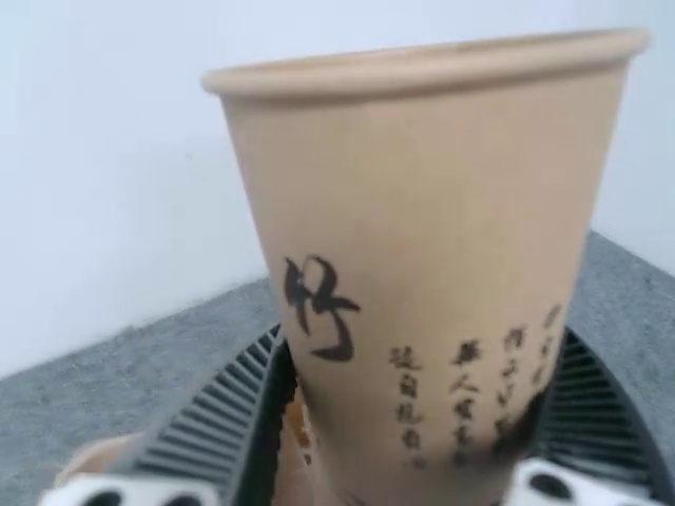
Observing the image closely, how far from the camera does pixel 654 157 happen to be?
0.466 m

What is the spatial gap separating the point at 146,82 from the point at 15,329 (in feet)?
0.606

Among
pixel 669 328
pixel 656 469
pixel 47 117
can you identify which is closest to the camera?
pixel 656 469

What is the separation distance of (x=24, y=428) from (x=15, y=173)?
16.5 cm

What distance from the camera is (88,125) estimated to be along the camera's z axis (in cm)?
28.2

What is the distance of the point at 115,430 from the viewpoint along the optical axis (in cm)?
31.5

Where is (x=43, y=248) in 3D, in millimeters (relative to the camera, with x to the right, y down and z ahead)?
(-185, -4, 303)

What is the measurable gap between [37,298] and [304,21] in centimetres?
26.0

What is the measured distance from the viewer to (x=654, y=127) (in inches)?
17.96

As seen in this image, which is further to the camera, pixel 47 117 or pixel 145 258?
pixel 145 258

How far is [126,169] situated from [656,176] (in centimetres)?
48.0

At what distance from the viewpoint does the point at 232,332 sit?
0.389 m

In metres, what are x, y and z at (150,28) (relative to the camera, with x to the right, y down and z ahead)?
(-0.107, -0.130, 0.276)

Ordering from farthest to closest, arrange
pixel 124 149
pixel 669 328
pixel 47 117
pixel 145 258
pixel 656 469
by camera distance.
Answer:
pixel 669 328
pixel 145 258
pixel 124 149
pixel 47 117
pixel 656 469

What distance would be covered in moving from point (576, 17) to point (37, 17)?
18.47 inches

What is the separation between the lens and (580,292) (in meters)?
0.464

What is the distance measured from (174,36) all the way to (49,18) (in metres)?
0.067

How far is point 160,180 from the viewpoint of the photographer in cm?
32.8

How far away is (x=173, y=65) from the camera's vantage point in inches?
11.60

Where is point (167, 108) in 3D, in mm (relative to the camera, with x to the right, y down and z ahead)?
(-108, -93, 305)

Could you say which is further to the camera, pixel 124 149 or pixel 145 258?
pixel 145 258

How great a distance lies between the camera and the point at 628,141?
480mm

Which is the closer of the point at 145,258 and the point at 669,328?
the point at 145,258
